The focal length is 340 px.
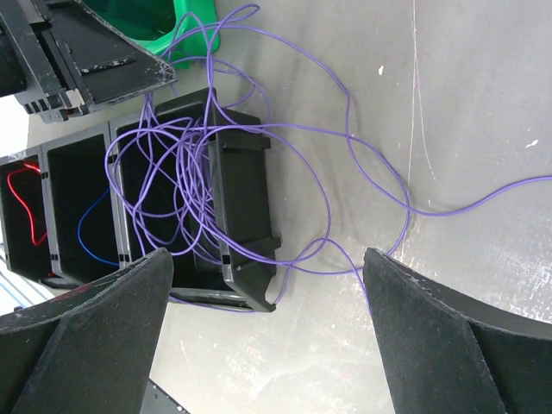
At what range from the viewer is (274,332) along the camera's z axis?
322 mm

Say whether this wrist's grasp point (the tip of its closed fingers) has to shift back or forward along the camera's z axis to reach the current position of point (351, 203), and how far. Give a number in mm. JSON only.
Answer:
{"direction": "forward", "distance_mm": 126}

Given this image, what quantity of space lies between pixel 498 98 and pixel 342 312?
0.639ft

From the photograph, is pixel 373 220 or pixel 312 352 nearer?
pixel 373 220

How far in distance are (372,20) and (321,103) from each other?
7.2 centimetres

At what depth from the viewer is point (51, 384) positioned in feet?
0.220

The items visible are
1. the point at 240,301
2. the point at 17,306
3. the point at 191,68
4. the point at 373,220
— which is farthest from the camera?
the point at 17,306

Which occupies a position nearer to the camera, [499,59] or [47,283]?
[499,59]

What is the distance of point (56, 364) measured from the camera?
69 millimetres

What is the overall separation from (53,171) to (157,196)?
0.128 meters

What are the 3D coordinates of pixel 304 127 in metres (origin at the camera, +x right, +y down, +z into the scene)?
(0.024, -0.070, 0.289)

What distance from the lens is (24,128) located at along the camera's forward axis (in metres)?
0.535

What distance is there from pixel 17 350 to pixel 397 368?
0.103 m

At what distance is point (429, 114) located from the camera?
0.241 meters

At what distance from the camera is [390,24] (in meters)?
0.249

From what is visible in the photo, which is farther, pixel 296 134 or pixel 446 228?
pixel 296 134

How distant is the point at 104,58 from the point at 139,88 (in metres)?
0.028

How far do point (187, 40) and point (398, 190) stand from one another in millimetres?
215

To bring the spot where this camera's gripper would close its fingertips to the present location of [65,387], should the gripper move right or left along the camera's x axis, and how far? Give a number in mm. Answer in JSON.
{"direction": "left", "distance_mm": 41}

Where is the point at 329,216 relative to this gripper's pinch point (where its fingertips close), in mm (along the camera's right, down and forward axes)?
(49, -15, 136)

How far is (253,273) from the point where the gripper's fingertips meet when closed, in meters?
0.124

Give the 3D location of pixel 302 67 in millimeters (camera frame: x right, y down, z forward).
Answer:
(23, -121, 287)

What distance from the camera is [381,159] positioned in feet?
0.853

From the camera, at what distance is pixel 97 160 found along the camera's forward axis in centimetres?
40.4

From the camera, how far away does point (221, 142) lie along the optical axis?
0.804 feet

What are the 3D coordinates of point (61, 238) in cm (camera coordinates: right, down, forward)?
(-23.3, 3.1, 36.4)

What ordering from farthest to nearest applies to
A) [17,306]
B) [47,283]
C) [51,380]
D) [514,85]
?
[17,306] > [47,283] > [514,85] > [51,380]
